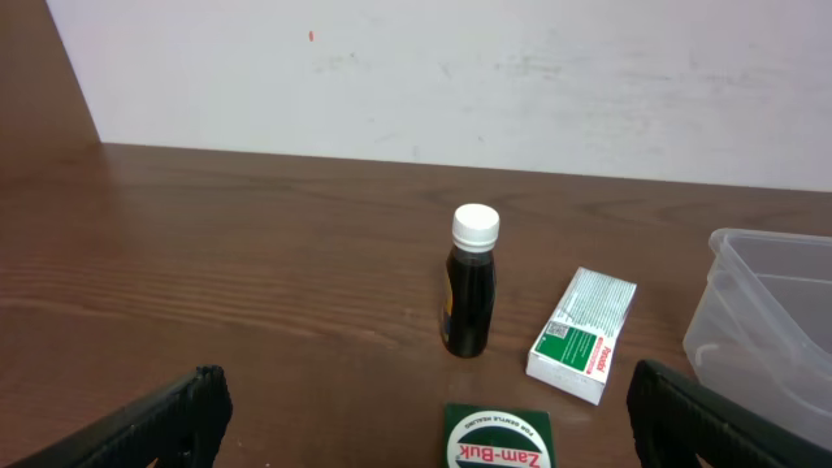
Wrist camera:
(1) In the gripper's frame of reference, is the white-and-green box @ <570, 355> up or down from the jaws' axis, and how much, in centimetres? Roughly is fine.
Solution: Down by 13 cm
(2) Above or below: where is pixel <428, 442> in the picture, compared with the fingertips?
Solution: Below
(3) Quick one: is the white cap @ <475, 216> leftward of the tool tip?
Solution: No
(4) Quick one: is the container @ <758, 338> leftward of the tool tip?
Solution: No
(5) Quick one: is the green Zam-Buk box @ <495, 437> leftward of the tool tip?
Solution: No
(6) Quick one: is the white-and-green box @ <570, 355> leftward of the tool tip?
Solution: No
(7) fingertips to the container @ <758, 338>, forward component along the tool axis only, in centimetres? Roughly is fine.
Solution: 13 cm
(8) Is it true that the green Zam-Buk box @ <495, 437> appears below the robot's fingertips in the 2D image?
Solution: Yes
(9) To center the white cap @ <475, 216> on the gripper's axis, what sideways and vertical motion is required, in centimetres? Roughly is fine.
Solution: Right by 4 cm / down by 4 cm
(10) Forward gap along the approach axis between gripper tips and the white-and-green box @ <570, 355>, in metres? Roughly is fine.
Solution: 0.15 m
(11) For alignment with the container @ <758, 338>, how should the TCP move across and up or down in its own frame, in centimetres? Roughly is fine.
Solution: Right by 21 cm / down by 10 cm
